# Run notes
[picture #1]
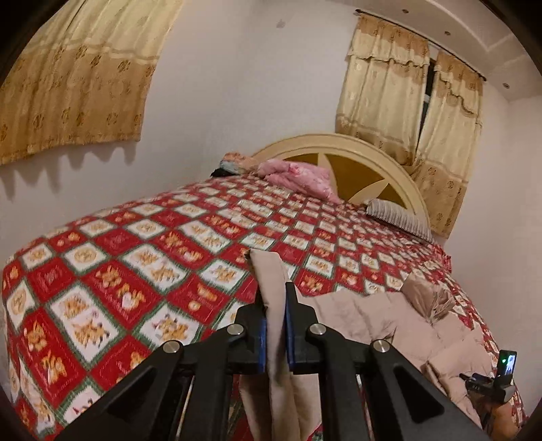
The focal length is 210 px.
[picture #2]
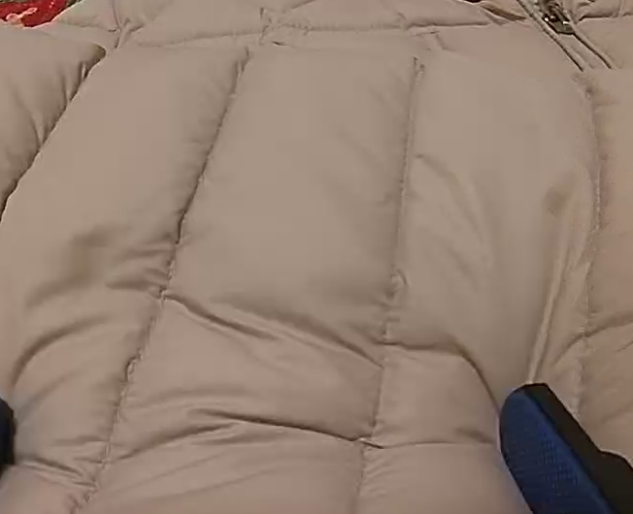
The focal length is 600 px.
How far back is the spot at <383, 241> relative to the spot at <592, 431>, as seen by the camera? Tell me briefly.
0.8 inches, approximately.
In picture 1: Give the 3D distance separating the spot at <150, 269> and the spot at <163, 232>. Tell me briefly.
5.2 inches or so.
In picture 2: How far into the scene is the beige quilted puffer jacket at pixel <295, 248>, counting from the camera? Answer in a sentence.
The beige quilted puffer jacket at pixel <295, 248> sits about 4.6 inches away.
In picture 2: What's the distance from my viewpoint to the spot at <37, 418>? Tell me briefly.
Roughly 3.8 inches.
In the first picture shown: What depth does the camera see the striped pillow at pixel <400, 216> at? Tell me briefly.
I'd estimate 48.7 inches.
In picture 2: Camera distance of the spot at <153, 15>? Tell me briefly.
Looks like 8.0 inches.
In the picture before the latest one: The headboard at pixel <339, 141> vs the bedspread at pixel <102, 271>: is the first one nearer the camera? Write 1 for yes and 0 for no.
0
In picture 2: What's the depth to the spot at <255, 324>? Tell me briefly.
Its depth is about 4.3 inches.
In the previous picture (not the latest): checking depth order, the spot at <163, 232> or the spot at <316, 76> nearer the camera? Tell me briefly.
The spot at <163, 232> is closer to the camera.
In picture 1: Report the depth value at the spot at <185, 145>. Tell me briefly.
It's 59.0 inches away.
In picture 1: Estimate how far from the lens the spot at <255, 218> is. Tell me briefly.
The depth is 27.1 inches.
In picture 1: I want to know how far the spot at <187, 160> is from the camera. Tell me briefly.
63.1 inches, roughly.
